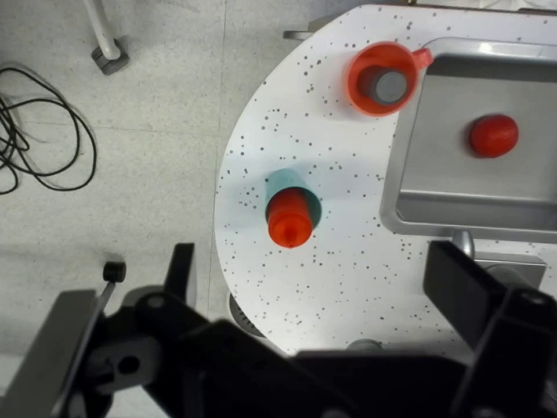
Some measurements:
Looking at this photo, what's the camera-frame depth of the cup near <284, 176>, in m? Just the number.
0.390
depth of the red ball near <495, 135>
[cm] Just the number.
43.3
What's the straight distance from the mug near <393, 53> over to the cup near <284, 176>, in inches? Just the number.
5.3
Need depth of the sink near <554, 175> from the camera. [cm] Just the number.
47.4
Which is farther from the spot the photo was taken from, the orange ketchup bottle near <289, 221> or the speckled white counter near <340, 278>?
speckled white counter
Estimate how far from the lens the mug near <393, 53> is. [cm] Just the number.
33.3
